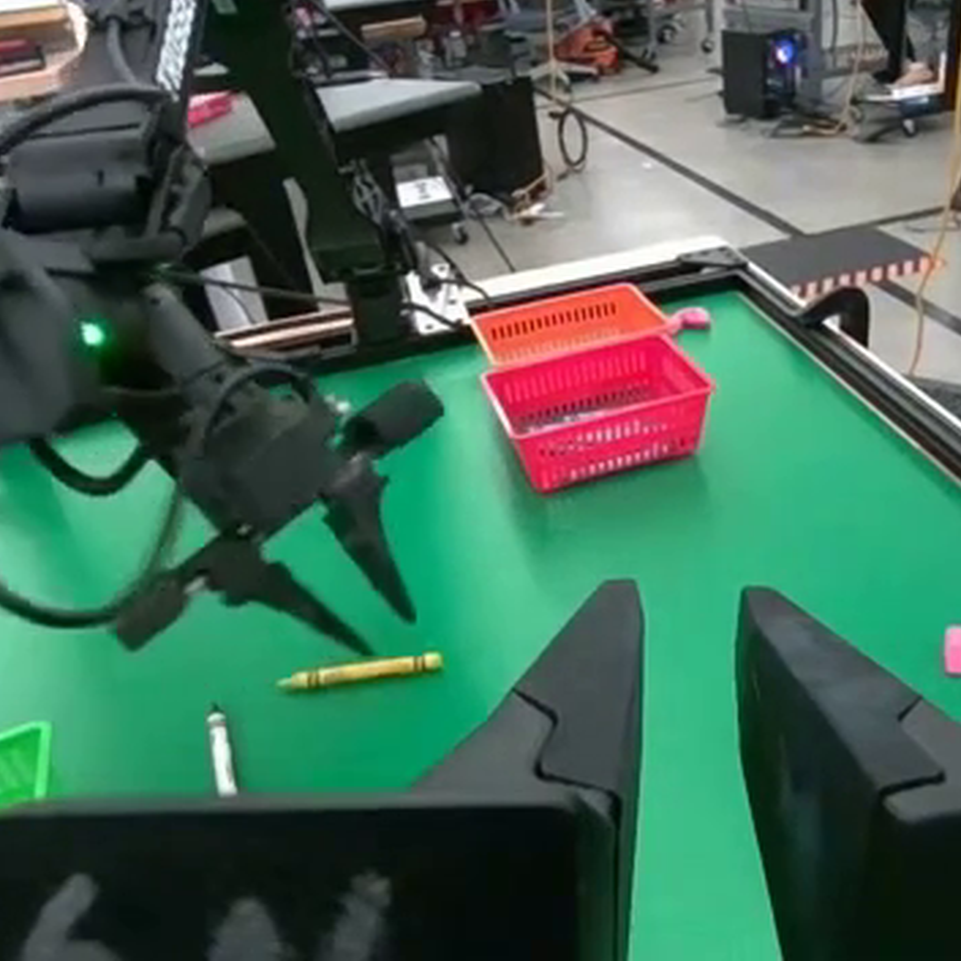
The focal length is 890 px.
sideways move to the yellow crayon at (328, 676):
16.8cm to the left.
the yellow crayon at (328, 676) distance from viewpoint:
49.8cm.
